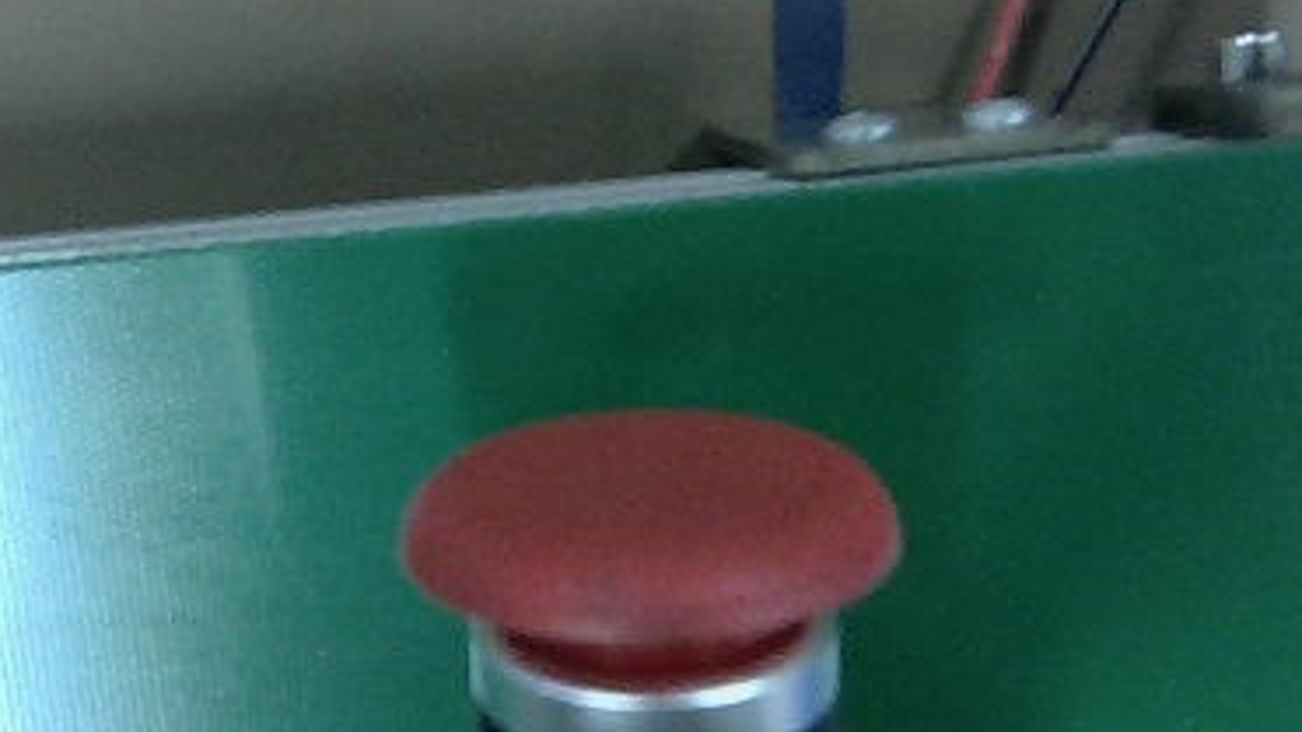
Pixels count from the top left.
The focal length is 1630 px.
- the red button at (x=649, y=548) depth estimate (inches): 5.2
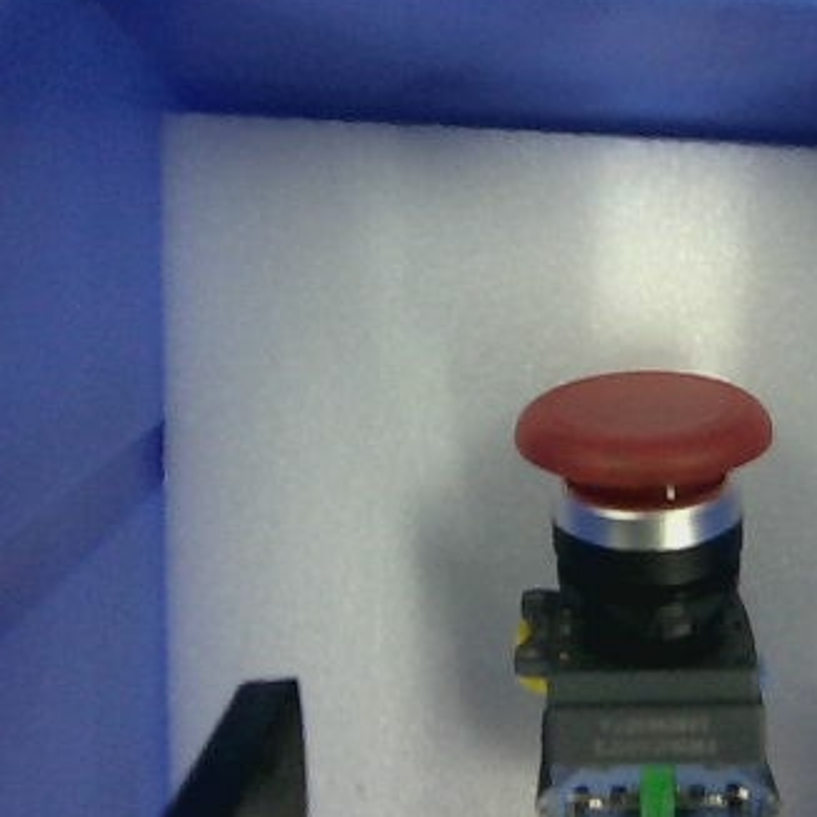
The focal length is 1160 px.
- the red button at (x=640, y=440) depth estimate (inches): 6.6
